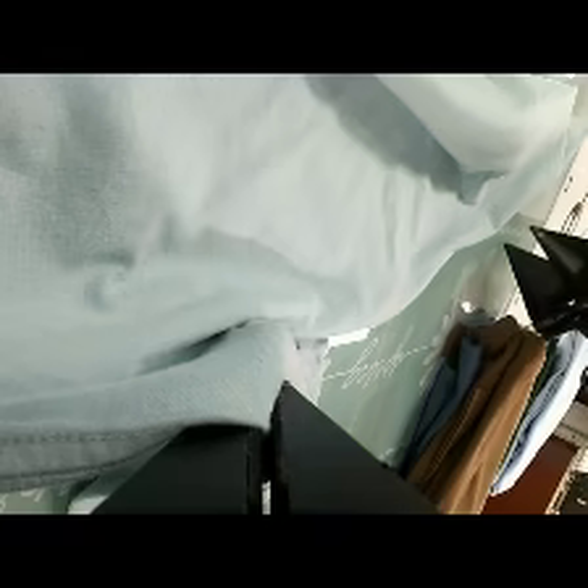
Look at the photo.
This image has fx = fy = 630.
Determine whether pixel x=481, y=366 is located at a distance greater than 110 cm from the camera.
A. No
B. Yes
A
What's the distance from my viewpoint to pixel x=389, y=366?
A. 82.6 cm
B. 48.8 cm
B
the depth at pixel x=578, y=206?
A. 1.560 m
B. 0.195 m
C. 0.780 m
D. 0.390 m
C
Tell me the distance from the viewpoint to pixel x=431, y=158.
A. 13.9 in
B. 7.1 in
A
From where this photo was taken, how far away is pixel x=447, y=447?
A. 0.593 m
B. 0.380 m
A
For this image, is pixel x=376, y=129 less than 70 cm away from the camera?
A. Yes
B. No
A
